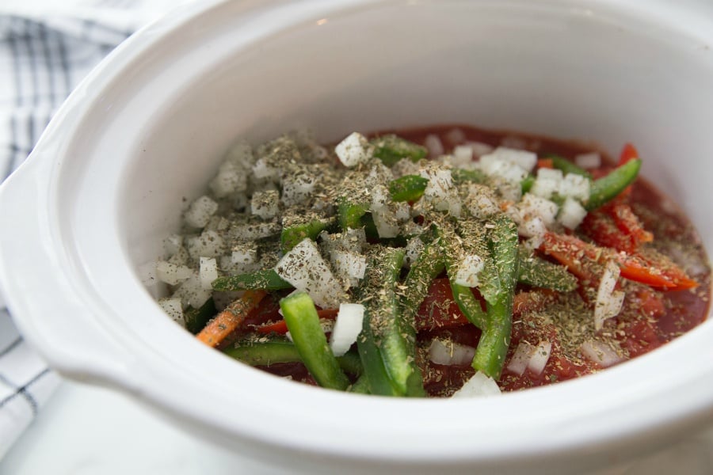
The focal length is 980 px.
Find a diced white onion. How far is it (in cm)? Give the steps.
Position in the image: (310, 274)
Endpoints: (289, 250), (337, 305)
Span in pixels = √((337 − 289)² + (305 − 250)²) = 73 px
Actual span ≈ 2.3 cm
Distance from the camera = focal length × actual span ÷ span in pixels = 980 × 2.3 ÷ 73 = 30.9 cm
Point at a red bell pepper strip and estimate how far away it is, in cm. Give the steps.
Position in the image: (625, 261)
Endpoints: (541, 245), (696, 282)
Span in pixels = √((696 − 541)² + (282 − 245)²) = 159 px
Actual span ≈ 5.7 cm
Distance from the camera = focal length × actual span ÷ span in pixels = 980 × 5.7 ÷ 159 = 35.1 cm
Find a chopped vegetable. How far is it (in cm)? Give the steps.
Position in the image: (312, 341)
Endpoints: (289, 295), (336, 389)
Span in pixels = √((336 − 289)² + (389 − 295)²) = 105 px
Actual span ≈ 3.2 cm
Distance from the camera = focal length × actual span ÷ span in pixels = 980 × 3.2 ÷ 105 = 29.9 cm
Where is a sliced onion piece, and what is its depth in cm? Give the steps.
Position in the image: (608, 296)
Endpoints: (600, 329), (613, 261)
Span in pixels = √((613 − 600)² + (329 − 261)²) = 69 px
Actual span ≈ 2.4 cm
Distance from the camera = focal length × actual span ÷ span in pixels = 980 × 2.4 ÷ 69 = 34.1 cm
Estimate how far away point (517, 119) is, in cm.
43.2
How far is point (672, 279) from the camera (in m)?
0.352
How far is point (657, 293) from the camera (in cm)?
35.6
